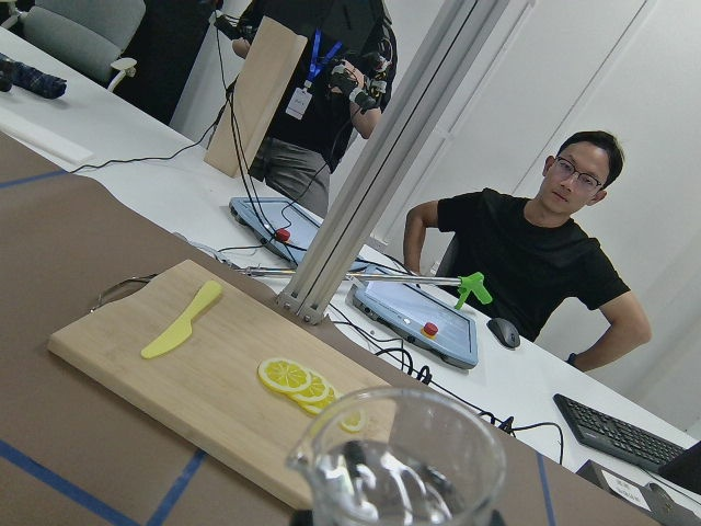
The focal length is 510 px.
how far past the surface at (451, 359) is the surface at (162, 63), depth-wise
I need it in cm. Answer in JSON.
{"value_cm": 137.2}
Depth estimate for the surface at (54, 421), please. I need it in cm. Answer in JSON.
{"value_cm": 40.6}
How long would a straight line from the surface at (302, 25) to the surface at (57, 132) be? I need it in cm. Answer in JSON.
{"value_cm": 58.7}
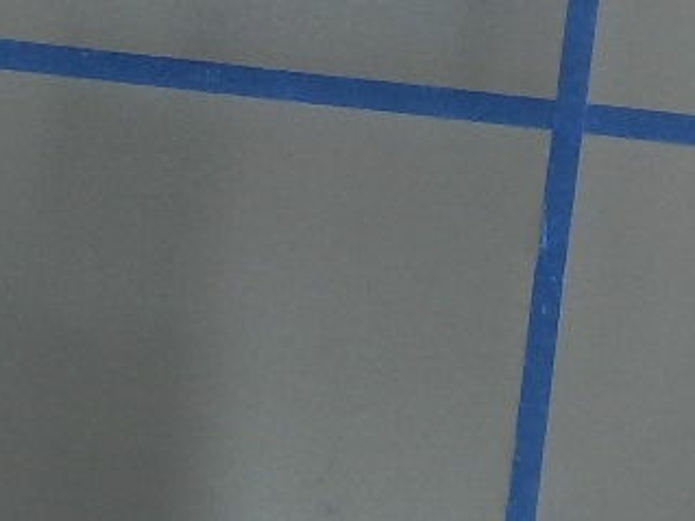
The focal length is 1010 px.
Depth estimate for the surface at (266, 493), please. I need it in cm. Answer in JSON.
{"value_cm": 33.8}
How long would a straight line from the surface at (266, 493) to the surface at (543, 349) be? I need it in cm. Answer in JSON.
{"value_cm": 10.4}
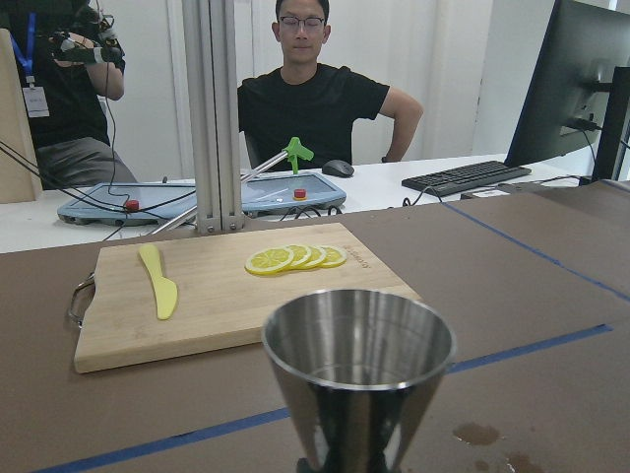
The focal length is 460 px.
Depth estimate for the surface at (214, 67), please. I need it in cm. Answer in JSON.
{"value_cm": 58.8}
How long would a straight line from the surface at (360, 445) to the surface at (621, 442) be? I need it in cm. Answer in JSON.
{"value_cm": 31.3}
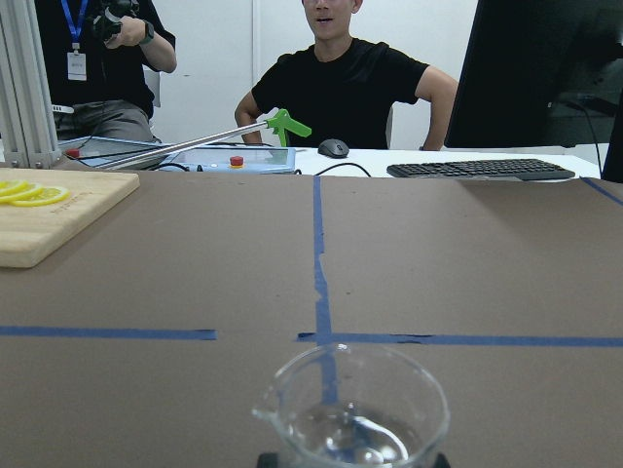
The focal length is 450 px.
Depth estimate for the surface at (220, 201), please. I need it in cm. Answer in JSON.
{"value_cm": 54.6}
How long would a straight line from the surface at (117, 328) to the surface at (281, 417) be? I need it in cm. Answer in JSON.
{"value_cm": 16.1}
